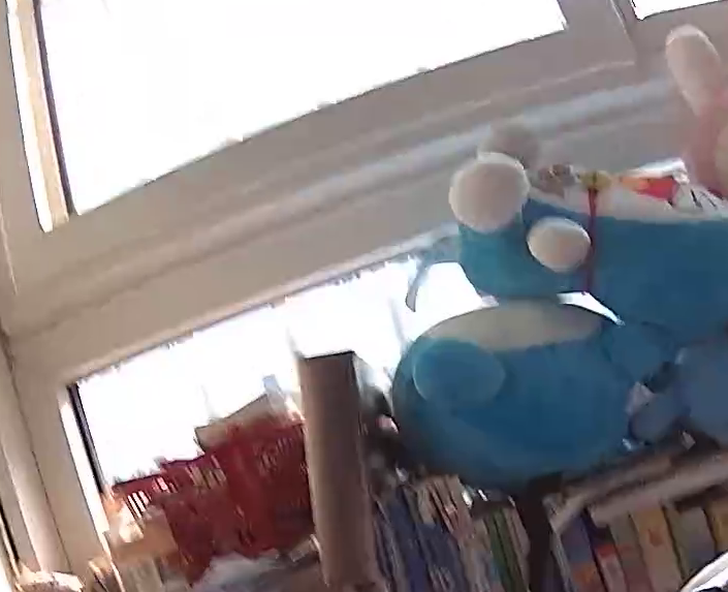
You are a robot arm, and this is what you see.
foreground pick, the spot at (315, 365) vs the spot at (6, 440):
The spot at (315, 365).
distance camera to the spot at (723, 298):
0.522 m.
more distant: the spot at (224, 589) or the spot at (476, 287):
The spot at (476, 287).
